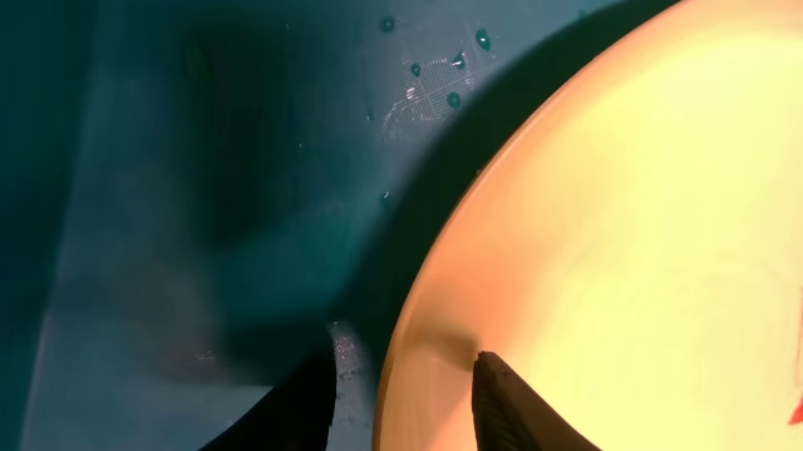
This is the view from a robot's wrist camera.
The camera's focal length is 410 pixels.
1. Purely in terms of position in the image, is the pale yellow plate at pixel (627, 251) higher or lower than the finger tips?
higher
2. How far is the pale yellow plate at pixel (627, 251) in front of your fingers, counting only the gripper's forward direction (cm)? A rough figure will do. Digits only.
2
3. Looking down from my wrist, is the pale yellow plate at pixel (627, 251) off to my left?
no
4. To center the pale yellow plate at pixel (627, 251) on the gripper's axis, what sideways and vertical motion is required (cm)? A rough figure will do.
6 right, 2 up
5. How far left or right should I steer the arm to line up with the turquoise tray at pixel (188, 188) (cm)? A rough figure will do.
4 left
